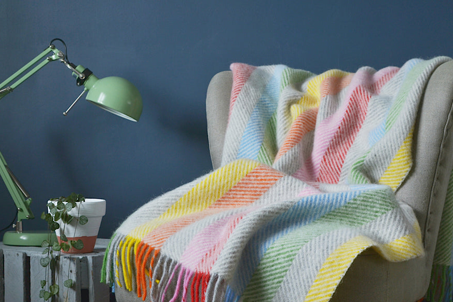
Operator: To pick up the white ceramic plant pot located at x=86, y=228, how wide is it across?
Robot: 0.15 m
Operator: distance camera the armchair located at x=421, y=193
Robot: 1.58 m
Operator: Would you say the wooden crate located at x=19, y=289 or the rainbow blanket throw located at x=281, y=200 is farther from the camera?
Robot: The wooden crate
